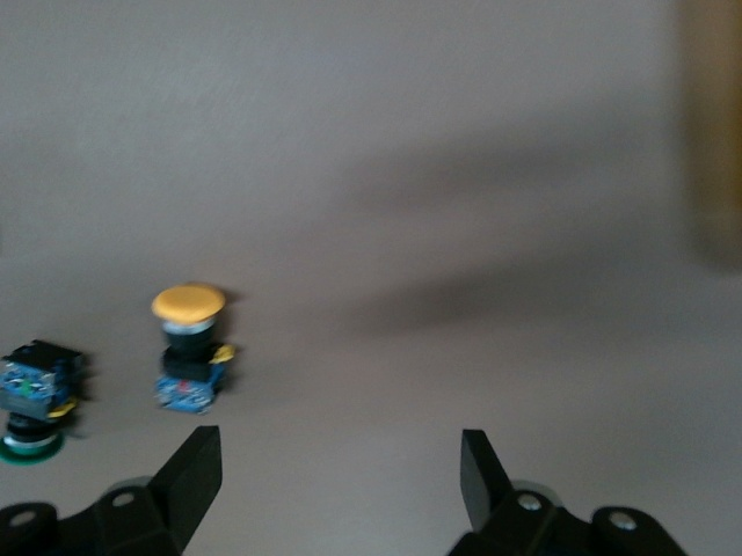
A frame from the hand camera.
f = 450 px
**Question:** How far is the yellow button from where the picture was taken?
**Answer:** roughly 10.4 inches

